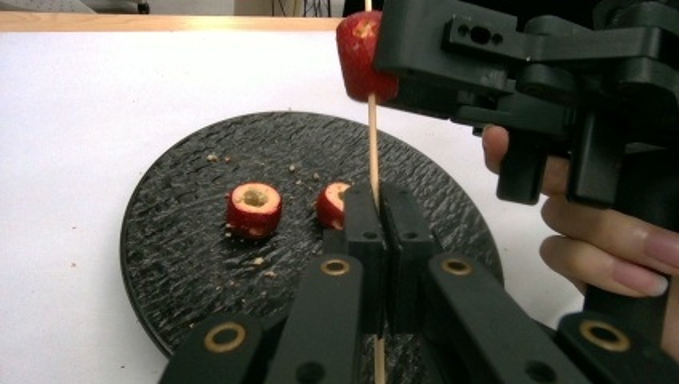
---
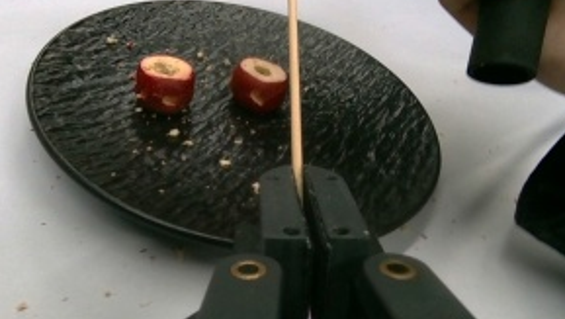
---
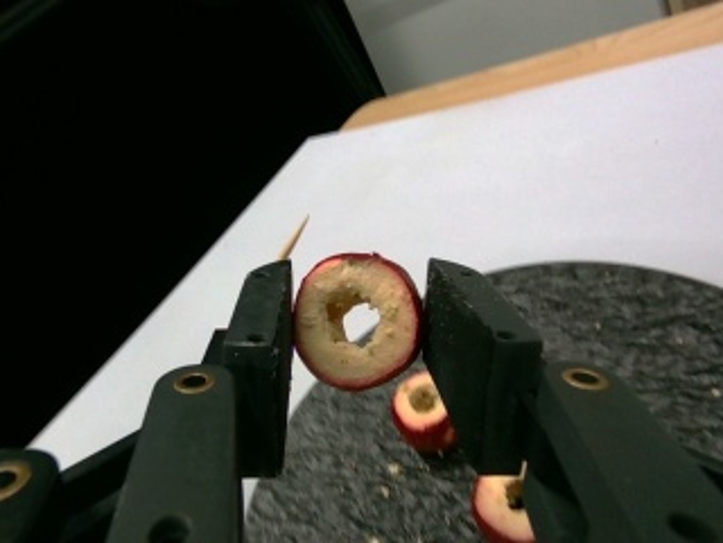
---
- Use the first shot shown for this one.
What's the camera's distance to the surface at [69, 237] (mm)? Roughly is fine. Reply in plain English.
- The picture puts the surface at [69, 237] at a depth of 176 mm.
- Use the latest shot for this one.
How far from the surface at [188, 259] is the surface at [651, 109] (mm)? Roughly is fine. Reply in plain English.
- Measured in 3D, the distance from the surface at [651, 109] to the surface at [188, 259] is 1178 mm.
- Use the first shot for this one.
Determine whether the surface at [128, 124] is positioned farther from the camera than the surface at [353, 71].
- Yes
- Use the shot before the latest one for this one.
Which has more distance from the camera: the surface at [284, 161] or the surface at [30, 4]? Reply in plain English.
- Seen from the camera, of the surface at [30, 4] and the surface at [284, 161] the further one is the surface at [30, 4].
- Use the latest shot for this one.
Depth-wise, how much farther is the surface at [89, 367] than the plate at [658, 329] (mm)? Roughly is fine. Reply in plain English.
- From the camera, the surface at [89, 367] is more distant than the plate at [658, 329] by 957 mm.
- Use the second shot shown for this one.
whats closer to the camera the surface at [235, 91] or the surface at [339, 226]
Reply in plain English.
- For the surface at [235, 91] versus the surface at [339, 226], closer to the camera is the surface at [339, 226].
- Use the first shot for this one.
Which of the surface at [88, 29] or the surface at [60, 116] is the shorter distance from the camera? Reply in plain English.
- Looking at the surface at [88, 29] and the surface at [60, 116], what sits nearer the lens is the surface at [60, 116].
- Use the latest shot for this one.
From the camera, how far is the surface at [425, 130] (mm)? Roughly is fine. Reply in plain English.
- From the lens, the surface at [425, 130] is about 437 mm away.
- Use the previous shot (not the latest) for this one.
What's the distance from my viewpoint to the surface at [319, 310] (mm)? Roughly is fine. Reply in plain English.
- The surface at [319, 310] sits 79 mm from the camera.
